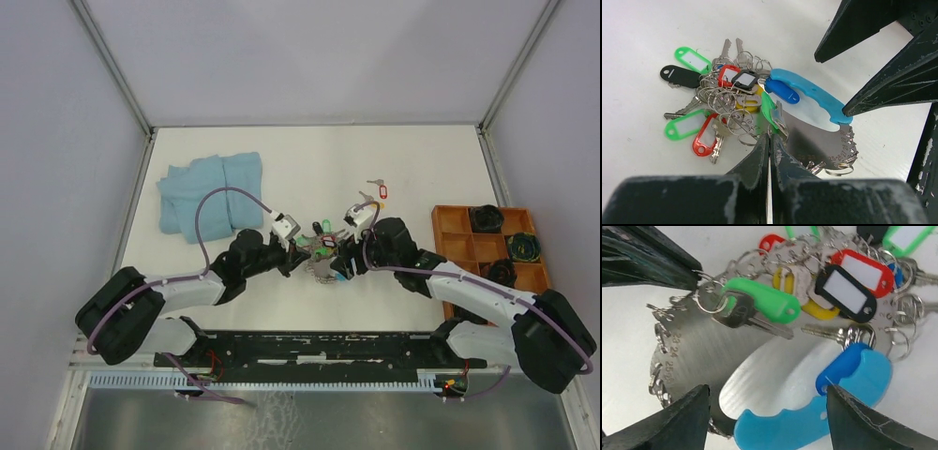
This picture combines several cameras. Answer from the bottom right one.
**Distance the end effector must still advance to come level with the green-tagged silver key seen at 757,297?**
Estimated 1.9 inches.

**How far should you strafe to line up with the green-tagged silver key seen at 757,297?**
0.2 inches left.

